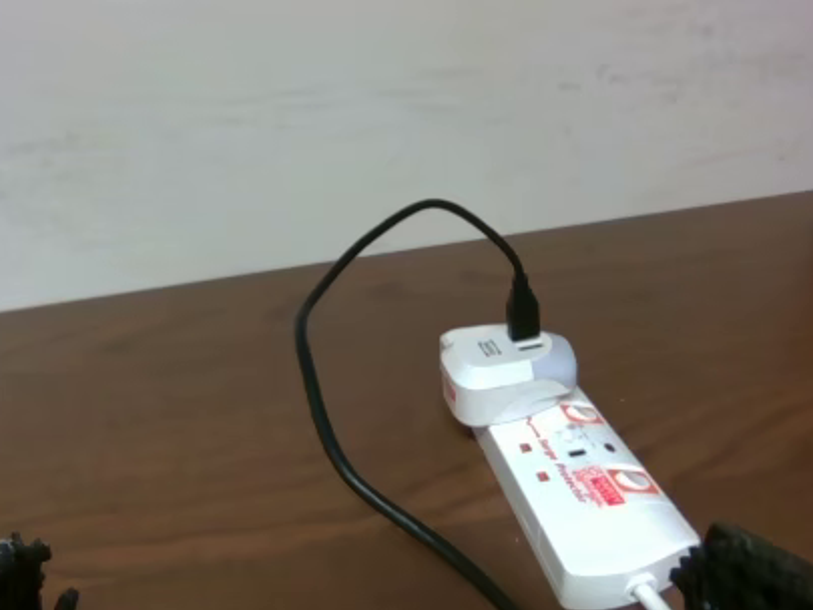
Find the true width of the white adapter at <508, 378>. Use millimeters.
70 mm or so.
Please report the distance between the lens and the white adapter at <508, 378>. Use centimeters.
The camera is 33.7 cm from the white adapter at <508, 378>.
